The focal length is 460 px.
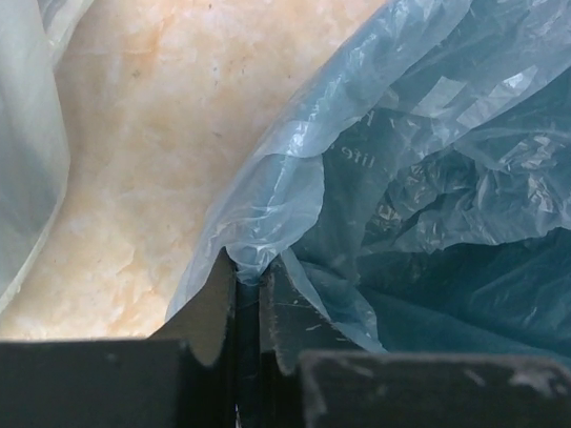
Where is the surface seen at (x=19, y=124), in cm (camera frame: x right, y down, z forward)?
(-14.6, -4.9, 23.6)

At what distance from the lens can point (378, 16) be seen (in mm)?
128

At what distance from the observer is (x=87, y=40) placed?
35.8 centimetres

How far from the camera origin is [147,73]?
371 millimetres

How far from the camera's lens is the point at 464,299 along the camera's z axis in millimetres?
325

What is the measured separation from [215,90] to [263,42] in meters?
0.062

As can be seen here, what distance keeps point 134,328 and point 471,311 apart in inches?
10.29

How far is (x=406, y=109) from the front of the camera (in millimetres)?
219

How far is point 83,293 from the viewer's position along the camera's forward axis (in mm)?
364

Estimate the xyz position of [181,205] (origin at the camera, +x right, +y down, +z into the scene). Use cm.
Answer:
(-8.9, -0.7, 38.2)

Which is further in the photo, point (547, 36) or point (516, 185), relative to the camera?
point (516, 185)

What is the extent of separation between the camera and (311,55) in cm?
40.9

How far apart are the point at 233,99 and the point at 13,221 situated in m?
0.212

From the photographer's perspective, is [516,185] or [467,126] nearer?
[467,126]

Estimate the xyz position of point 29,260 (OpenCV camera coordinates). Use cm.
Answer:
(-15.9, 2.9, 27.0)

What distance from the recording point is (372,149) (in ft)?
0.930

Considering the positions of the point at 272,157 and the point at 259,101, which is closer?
the point at 272,157

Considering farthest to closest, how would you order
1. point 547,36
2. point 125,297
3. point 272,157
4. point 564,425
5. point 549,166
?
point 125,297
point 549,166
point 547,36
point 272,157
point 564,425

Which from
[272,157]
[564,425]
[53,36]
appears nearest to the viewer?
[564,425]

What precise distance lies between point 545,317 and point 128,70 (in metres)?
0.347

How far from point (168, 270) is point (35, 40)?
208 millimetres

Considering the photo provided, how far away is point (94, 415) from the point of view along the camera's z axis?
3.0 cm

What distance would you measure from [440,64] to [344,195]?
145 millimetres
